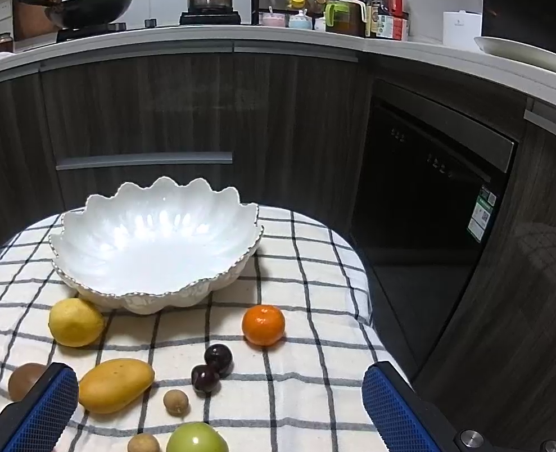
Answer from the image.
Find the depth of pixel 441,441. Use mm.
66
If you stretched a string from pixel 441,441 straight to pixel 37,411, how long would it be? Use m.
0.11
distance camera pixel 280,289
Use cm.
44
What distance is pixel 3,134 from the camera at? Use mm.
862
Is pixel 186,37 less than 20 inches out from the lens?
No.
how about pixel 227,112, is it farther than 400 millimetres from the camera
Yes.
